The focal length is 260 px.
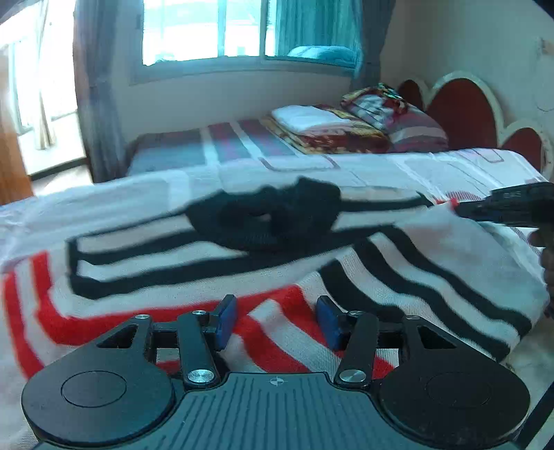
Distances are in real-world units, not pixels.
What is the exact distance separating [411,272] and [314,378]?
14.8 centimetres

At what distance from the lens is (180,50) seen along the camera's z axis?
1.304 metres

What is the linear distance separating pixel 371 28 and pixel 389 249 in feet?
6.794

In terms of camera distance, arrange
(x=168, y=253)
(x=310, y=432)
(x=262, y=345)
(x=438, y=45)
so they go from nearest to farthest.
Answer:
(x=310, y=432) → (x=262, y=345) → (x=168, y=253) → (x=438, y=45)

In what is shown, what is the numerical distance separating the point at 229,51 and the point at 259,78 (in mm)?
323

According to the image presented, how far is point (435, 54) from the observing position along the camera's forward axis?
1295 millimetres

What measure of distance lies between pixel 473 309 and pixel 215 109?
172.4 centimetres

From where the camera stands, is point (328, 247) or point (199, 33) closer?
point (328, 247)

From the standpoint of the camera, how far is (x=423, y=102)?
5.082 ft

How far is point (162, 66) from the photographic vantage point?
1.225 metres

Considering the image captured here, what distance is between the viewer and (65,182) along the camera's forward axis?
200.2cm

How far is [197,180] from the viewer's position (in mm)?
278

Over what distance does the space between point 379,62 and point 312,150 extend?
1.255 metres

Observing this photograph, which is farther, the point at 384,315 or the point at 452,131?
the point at 452,131

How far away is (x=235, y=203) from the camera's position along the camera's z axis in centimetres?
23.6

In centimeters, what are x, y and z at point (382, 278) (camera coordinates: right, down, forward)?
(7.7, 2.9, 17.1)

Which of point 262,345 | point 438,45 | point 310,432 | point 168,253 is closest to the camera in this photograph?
point 310,432

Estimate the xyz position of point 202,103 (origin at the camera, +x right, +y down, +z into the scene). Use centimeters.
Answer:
(-47.1, -87.1, 145.9)

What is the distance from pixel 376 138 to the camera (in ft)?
3.938

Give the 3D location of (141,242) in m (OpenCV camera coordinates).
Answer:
(-0.109, 0.004, 0.190)

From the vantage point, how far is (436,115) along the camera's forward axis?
144.2 centimetres

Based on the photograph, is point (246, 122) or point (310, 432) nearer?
point (310, 432)

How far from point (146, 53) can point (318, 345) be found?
1.817m
